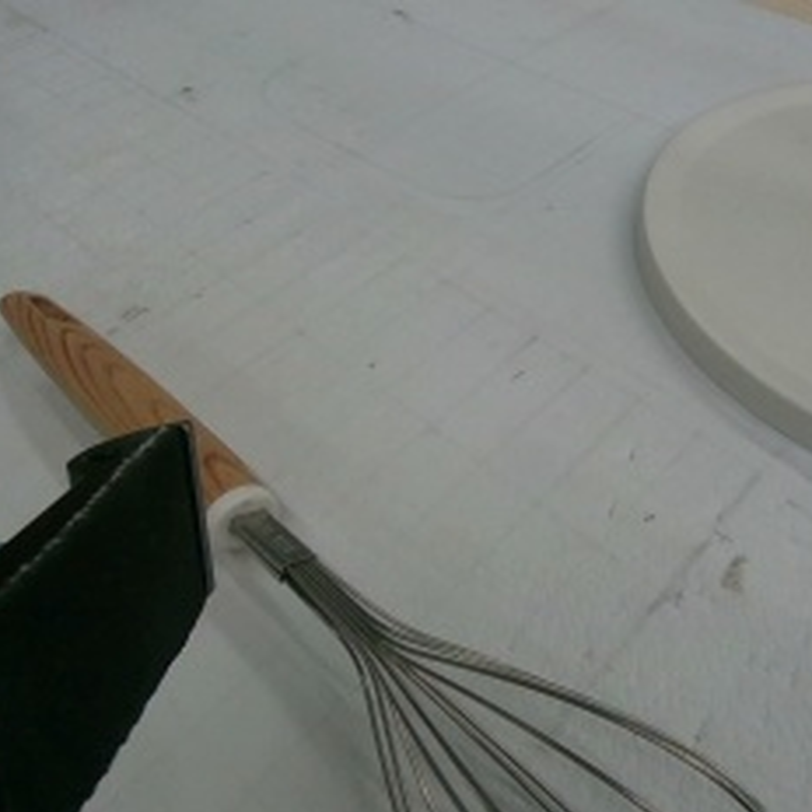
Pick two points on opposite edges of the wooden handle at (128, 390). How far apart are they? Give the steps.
Actual span ≈ 1.8 cm
Endpoints: (99, 424), (145, 371)
Span in pixels = √((145 - 99)² + (424 - 371)²) = 70 px
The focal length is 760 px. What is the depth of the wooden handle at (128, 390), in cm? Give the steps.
Distance = focal length × actual span / span in pixels = 760 × 1.8 / 70 = 19.5 cm
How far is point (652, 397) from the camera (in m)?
0.222
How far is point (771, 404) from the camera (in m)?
0.213
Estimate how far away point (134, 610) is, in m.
0.075
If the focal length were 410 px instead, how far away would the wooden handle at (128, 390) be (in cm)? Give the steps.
Distance = focal length × actual span / span in pixels = 410 × 1.8 / 70 = 10.5 cm
